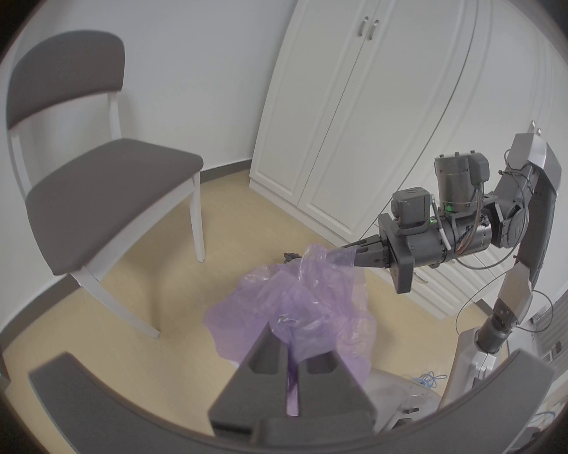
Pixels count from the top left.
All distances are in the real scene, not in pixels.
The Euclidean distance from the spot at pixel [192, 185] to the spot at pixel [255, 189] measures 74 cm.
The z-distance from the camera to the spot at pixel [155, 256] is 58 cm.
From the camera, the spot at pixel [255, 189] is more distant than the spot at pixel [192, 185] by 72 cm.
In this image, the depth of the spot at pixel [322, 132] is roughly 69 cm.
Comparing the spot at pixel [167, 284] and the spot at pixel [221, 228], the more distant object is the spot at pixel [221, 228].
